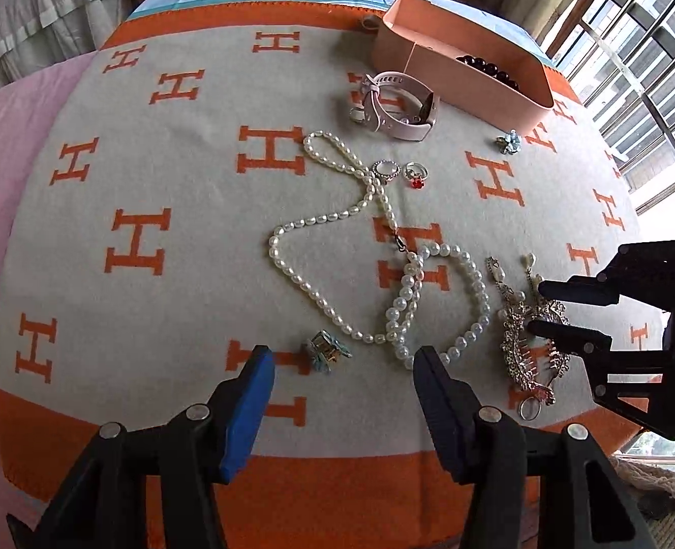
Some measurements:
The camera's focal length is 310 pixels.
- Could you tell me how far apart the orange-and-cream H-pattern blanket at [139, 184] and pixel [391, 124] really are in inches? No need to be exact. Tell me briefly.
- Estimated: 7 in.
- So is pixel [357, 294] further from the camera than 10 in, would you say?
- no
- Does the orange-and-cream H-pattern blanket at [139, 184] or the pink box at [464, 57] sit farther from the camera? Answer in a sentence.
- The pink box is more distant.
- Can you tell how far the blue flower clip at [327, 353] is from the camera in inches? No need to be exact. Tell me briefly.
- Estimated at 6 in.
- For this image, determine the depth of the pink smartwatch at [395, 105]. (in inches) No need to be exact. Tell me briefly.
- Roughly 9 in from the viewpoint.
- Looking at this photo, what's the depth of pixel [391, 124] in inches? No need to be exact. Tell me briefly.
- Maybe 8 in.
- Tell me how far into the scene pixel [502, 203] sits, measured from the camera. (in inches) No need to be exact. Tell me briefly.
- About 8 in from the camera.
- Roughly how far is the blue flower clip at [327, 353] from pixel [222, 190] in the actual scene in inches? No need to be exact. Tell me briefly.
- roughly 5 in
